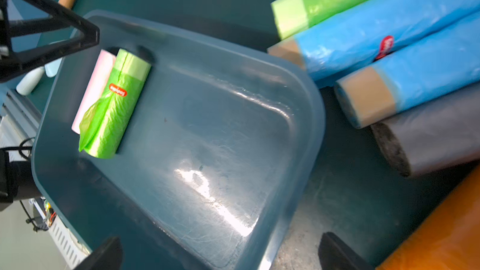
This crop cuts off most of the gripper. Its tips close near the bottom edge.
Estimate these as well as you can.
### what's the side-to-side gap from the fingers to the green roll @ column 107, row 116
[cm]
Left 15.1 centimetres.

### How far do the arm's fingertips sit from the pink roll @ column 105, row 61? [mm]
About 308 millimetres.

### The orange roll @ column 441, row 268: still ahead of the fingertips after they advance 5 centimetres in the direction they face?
Nope.

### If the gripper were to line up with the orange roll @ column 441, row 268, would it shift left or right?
Right.

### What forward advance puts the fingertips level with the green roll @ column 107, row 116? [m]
About 0.201 metres.

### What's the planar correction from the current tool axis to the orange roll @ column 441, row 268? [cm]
Right 14.8 centimetres, down 4.4 centimetres.

